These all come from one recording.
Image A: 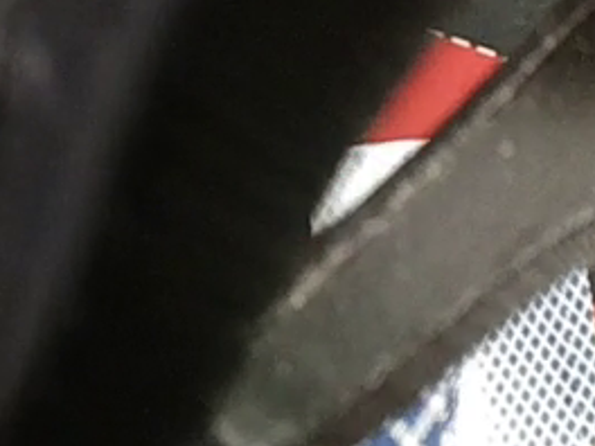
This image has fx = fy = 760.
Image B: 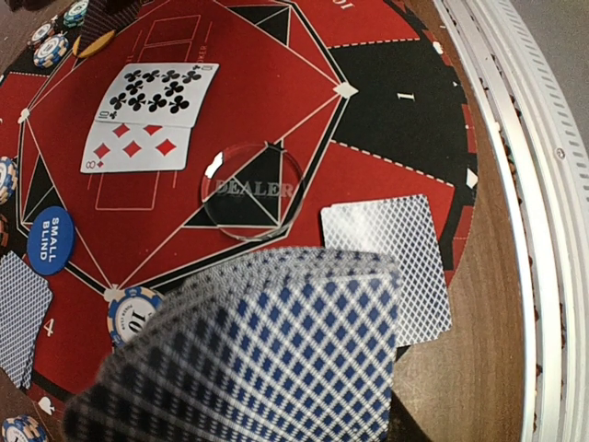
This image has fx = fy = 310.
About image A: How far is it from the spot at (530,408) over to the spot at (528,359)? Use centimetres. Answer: Around 1.2 centimeters.
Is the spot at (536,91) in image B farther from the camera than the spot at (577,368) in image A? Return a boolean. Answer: True
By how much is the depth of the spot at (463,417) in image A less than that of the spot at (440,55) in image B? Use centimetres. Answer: 4.5 centimeters.
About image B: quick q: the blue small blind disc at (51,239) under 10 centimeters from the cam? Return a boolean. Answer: False
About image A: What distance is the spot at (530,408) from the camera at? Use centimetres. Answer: Around 17.6 centimeters.
